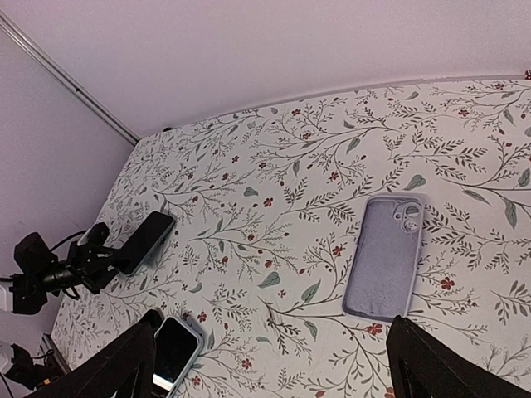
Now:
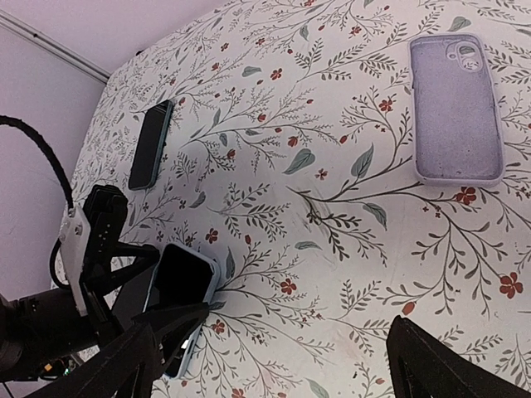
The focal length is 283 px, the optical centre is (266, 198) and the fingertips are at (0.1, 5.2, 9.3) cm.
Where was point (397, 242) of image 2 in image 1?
[320, 350]
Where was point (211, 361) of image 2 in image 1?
out of view
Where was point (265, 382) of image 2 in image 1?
out of view
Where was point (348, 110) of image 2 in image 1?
[310, 249]
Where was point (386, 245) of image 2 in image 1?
[313, 351]
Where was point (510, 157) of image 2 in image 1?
[416, 305]
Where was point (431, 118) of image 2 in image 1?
[364, 267]
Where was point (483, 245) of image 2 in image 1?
[378, 364]
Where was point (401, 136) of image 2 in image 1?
[341, 277]
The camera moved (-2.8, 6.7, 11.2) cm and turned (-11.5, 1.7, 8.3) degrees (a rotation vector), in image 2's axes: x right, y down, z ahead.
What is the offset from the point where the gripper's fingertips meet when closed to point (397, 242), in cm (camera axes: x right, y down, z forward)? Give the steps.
In image 1: (320, 350)
Lens distortion: large, but it mostly cancels out here
With the camera's turn undone = (320, 350) rotated by (11.5, -1.7, -8.3) degrees = (323, 275)
Shift in x = 323 - 397 = -74 px
Pixels from centre = 323 - 266 = 57 px
Depth = (focal length · move right - pixels from centre · move ahead) / shift = (283 · (-2.8) - 57 · 11.2) / (-74) = (-792.4 - 638.4) / (-74) = -1430.8 / (-74) = 19.3 cm
Right of the camera ≈ 9.6 cm
Down from the camera ≈ 3.3 cm
Offset = (right, down, depth) - fingertips = (9.6, 3.3, 19.3) - (0.1, 5.2, 9.3) = (9.5, -1.9, 10.0) cm
Between the fingers? no
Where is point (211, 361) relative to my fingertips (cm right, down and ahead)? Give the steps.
In image 1: out of view, so can't triangulate
Depth ≈ 25.1 cm
Right of the camera ≈ -5.7 cm
Down from the camera ≈ 16.7 cm
Offset = (right, down, depth) - fingertips = (-5.7, 16.7, 25.1) - (0.1, 5.2, 9.3) = (-5.8, 11.5, 15.8) cm
Between the fingers? no
